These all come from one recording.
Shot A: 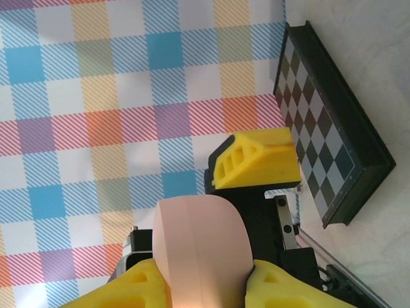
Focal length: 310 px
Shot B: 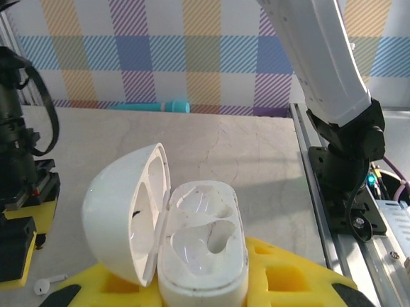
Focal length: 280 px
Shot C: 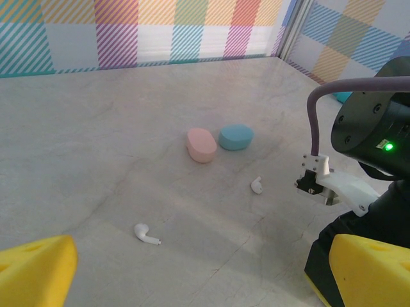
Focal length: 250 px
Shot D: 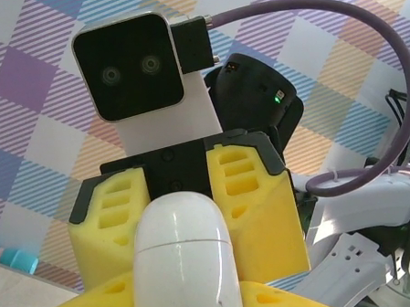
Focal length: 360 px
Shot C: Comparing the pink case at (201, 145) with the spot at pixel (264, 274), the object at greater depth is the pink case at (201, 145).
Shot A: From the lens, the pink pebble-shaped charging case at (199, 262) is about 8.3 centimetres away.
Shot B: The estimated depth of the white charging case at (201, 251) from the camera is 6.4 centimetres.
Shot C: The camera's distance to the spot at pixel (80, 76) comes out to 48.7 centimetres.
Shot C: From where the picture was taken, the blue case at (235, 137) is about 40.4 centimetres away.
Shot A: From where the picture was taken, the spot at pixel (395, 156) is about 38.7 centimetres away.
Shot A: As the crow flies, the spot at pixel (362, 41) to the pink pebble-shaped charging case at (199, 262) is 45.8 centimetres.
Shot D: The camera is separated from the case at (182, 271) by 6.2 centimetres.
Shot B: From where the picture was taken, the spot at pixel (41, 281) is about 31.0 centimetres away.
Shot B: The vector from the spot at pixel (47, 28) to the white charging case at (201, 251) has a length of 82.3 centimetres.
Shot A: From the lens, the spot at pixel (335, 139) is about 45.5 centimetres away.
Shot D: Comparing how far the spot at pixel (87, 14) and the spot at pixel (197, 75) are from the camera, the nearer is the spot at pixel (197, 75).
